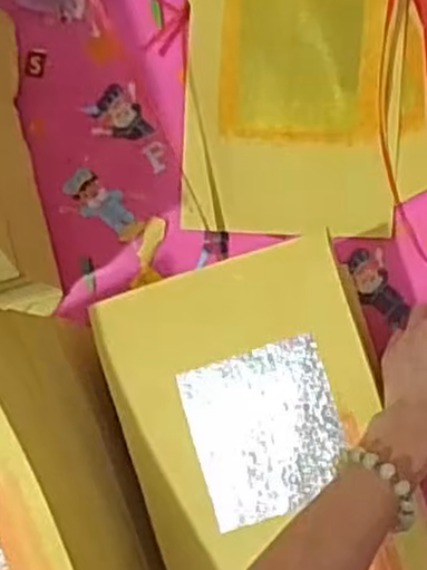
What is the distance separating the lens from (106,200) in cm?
64.4

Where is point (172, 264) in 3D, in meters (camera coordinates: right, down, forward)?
(-0.029, -0.013, 0.620)

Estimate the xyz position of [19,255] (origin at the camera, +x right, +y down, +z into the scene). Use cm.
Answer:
(-13.0, -1.7, 59.0)

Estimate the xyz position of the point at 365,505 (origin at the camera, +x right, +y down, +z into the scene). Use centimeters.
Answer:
(7.3, 10.6, 37.8)

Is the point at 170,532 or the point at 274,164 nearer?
the point at 170,532

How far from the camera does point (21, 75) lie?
666mm

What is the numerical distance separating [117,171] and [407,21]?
0.24 metres

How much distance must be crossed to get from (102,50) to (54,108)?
0.06 m

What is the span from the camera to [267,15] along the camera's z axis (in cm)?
63.1

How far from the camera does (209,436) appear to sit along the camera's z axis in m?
0.51

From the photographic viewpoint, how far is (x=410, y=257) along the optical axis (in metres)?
0.58

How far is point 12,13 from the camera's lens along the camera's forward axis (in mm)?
680

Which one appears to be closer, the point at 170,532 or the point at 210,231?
the point at 170,532

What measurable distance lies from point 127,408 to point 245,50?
28.2 cm

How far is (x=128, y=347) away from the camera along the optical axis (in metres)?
0.53

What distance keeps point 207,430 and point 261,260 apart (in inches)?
4.44

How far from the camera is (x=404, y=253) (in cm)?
58.2

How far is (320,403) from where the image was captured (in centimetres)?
50.1

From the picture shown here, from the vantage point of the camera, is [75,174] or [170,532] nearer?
[170,532]

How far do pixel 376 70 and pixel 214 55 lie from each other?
120 millimetres

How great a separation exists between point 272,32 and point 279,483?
0.33 m
